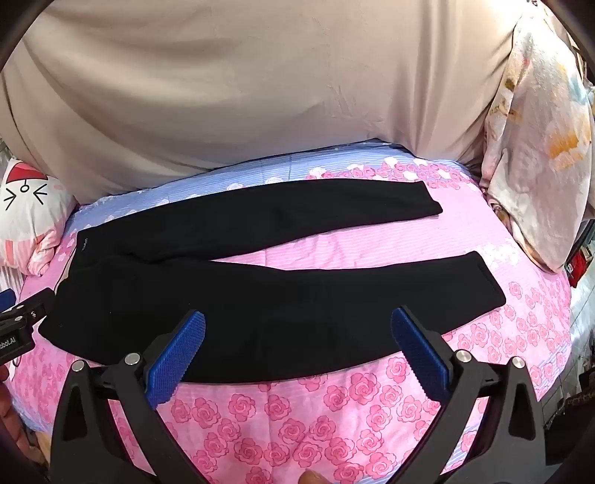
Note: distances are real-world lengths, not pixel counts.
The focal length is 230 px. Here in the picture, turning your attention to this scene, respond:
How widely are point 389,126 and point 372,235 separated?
299 millimetres

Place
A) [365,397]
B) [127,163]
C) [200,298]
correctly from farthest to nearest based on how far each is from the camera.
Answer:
[127,163], [200,298], [365,397]

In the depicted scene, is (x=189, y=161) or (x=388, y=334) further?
(x=189, y=161)

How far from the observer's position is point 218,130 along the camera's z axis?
41.9 centimetres

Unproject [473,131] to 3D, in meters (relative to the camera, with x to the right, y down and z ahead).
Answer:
(0.467, -0.294, 0.420)

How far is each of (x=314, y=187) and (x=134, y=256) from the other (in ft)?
1.274

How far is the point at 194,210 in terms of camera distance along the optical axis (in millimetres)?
434

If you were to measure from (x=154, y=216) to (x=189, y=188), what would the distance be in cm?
11.7

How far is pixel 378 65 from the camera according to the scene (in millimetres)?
330

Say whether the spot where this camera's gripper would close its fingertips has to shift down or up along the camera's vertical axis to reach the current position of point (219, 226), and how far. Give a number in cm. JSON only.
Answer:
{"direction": "up", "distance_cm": 6.6}

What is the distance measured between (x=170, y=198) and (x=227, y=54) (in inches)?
13.93

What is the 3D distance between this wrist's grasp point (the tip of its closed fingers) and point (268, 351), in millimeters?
152

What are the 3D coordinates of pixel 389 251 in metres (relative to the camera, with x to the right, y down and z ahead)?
(0.142, 0.014, 0.337)

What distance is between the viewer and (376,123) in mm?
457

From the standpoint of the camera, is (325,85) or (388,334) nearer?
(388,334)

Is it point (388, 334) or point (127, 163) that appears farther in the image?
point (127, 163)

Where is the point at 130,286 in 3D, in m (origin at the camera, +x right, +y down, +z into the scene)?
(-0.301, 0.079, 0.334)

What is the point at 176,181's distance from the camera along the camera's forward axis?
52.9 centimetres

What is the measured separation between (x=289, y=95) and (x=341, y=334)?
414mm

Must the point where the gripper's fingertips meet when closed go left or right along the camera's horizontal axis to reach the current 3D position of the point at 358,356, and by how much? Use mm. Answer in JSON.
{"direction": "right", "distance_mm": 67}

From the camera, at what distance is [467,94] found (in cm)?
33.9

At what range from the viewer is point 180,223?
418mm

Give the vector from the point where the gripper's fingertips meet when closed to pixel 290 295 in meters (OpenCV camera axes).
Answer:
(-0.010, 0.032, 0.169)

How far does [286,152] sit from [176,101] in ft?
0.906

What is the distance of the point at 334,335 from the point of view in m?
0.252

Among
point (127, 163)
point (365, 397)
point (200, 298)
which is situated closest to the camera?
point (365, 397)

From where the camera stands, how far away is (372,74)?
0.348 meters
